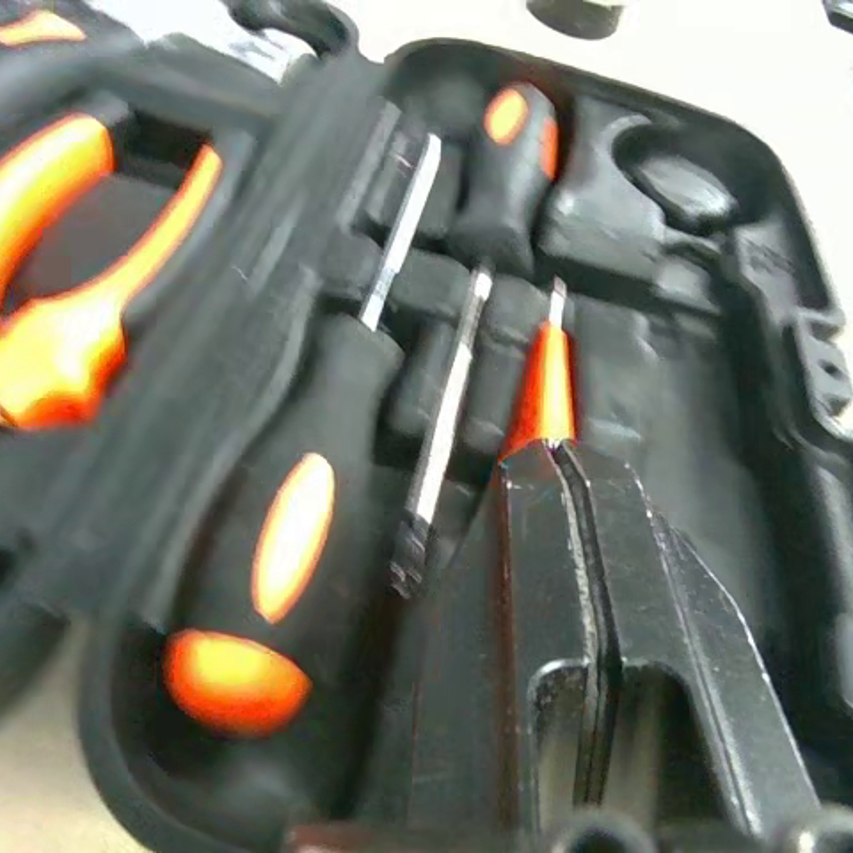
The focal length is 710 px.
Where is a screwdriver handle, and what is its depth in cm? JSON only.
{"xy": [510, 169], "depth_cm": 19.3}
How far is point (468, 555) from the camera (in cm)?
6.8
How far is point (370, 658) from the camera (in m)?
0.117
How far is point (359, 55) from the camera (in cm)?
21.2
